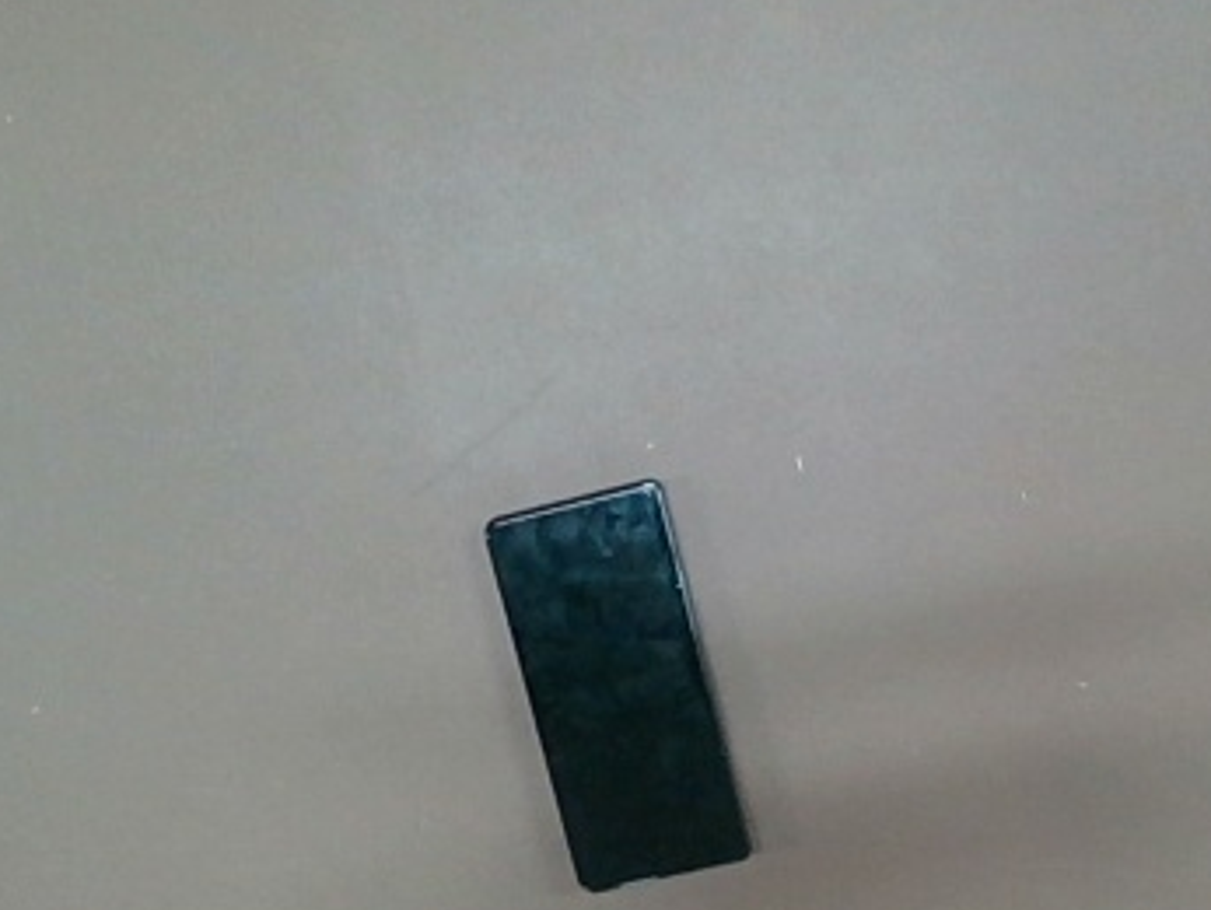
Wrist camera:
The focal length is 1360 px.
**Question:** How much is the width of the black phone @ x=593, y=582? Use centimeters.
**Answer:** 7.2cm

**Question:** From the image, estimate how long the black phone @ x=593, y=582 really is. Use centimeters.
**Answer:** 15.6cm

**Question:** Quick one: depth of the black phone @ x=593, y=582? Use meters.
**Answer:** 0.537m

